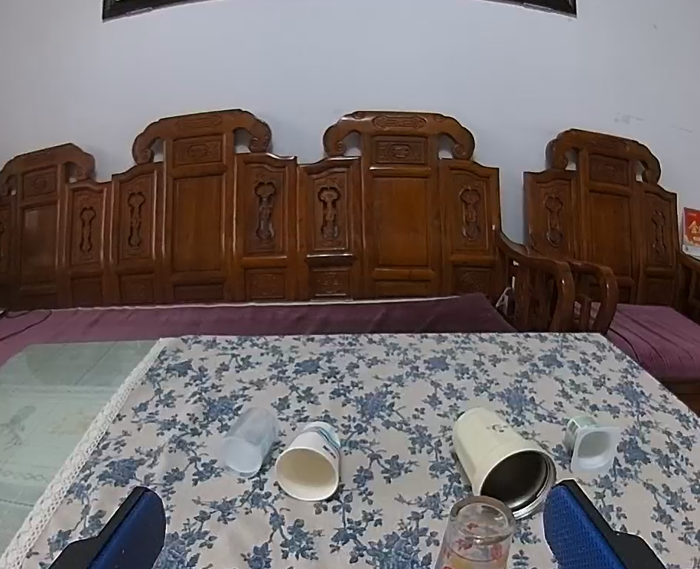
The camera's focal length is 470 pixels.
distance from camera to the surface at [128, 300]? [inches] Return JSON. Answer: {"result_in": 63.2}
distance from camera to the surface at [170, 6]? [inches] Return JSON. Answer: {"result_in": 58.9}
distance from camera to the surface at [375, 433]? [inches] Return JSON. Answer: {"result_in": 24.4}
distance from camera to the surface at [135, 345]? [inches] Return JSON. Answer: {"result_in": 36.8}
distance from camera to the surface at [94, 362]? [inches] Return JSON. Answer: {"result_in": 33.7}
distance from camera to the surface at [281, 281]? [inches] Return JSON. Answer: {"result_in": 63.1}
